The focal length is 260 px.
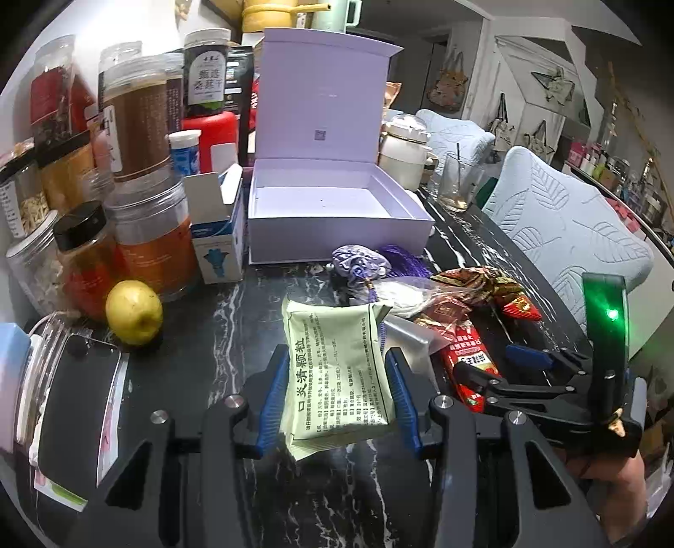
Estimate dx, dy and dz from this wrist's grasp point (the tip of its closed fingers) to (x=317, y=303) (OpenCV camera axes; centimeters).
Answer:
(-1.7, -1.8, 11.8)

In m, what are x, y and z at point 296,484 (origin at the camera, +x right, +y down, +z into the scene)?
(-0.025, 0.128, 0.129)

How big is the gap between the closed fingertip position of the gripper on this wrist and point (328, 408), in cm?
3.7

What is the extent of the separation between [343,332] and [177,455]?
8.0 centimetres

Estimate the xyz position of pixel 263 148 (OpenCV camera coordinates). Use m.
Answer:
(-0.121, -0.231, 0.380)

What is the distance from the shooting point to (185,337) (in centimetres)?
19.5

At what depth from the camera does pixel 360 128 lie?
398 millimetres

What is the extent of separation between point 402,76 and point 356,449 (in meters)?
3.930

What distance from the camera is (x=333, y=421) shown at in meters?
0.093

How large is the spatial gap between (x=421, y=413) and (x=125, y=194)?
0.794 feet

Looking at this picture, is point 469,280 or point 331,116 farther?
point 331,116

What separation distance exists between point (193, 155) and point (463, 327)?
0.316 metres

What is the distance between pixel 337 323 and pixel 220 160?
0.262 metres

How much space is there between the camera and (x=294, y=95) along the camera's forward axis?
1.112 feet

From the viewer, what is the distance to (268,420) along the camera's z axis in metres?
0.072

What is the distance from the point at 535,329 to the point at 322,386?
31.2 cm

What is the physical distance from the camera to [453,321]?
0.215 meters

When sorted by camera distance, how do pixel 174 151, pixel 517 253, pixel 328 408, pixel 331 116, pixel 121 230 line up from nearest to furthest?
pixel 328 408 → pixel 121 230 → pixel 174 151 → pixel 331 116 → pixel 517 253

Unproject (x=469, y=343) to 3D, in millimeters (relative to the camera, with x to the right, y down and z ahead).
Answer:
(129, 56, 221)

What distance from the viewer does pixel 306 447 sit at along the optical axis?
9.2cm

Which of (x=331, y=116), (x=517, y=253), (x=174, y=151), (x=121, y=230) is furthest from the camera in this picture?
(x=517, y=253)

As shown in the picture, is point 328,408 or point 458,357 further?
point 458,357

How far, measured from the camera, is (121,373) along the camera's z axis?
0.500 ft

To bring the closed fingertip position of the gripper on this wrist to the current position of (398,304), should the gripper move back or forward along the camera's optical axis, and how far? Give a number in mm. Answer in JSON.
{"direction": "forward", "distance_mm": 83}

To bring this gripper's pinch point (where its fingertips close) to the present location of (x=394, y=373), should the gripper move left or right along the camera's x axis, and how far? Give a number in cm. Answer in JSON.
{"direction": "right", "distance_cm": 2.3}

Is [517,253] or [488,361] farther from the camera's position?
[517,253]

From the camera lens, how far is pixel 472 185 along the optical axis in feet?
1.430
